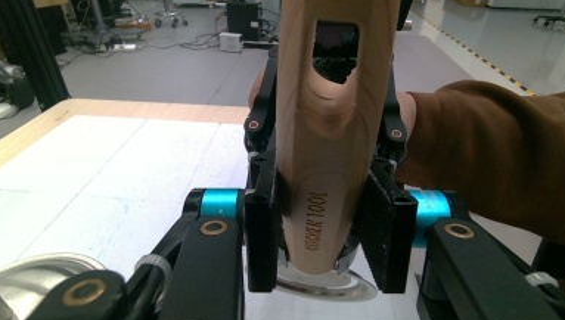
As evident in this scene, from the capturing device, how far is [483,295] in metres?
0.050

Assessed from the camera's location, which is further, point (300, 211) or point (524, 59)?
point (524, 59)

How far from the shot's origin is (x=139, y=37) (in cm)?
317.3

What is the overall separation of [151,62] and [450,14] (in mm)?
3799

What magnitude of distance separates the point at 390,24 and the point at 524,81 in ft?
9.229

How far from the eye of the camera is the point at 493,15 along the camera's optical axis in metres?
4.112

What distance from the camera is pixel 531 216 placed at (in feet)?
0.914

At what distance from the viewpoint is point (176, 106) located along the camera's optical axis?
1.987 ft

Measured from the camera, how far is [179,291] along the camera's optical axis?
51mm

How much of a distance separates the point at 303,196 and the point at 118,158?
42.0cm

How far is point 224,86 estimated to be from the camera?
7.361 feet

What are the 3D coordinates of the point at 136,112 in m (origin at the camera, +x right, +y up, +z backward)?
(-0.263, 0.085, -0.579)

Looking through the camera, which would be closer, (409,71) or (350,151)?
(350,151)

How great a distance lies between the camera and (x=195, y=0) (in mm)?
3980

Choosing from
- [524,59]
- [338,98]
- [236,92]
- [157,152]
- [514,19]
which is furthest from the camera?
[514,19]

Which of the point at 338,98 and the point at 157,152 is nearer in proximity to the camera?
the point at 338,98

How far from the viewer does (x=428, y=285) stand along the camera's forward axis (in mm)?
73

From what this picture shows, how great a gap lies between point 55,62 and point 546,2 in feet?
16.646

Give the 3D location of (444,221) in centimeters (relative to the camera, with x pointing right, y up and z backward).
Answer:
(3.7, -1.4, -7.2)

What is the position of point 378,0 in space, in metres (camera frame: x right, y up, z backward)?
(0.019, 0.032, -0.063)

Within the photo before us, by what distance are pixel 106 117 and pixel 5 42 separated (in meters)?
2.783

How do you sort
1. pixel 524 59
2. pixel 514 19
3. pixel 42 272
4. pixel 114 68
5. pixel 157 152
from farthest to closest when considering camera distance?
pixel 514 19 > pixel 524 59 > pixel 114 68 > pixel 157 152 > pixel 42 272

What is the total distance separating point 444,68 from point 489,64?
34.6 cm
